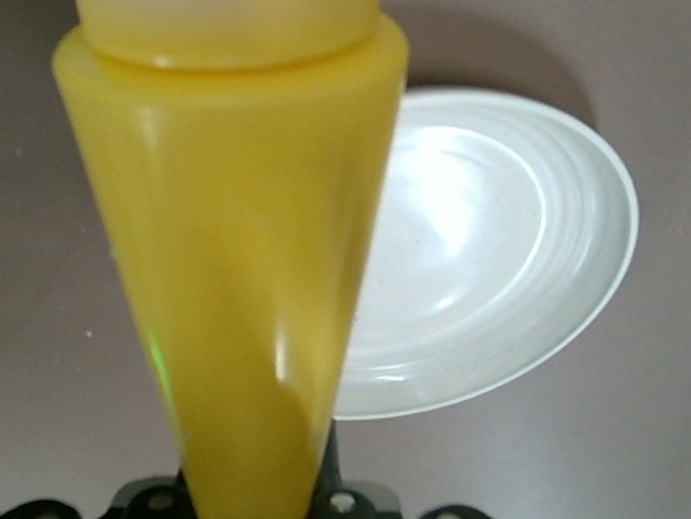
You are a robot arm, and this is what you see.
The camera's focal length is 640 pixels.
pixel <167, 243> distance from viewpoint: 8.8 cm.
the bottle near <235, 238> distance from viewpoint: 8.7 cm.
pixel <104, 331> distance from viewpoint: 30.0 cm.
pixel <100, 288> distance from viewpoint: 27.9 cm.
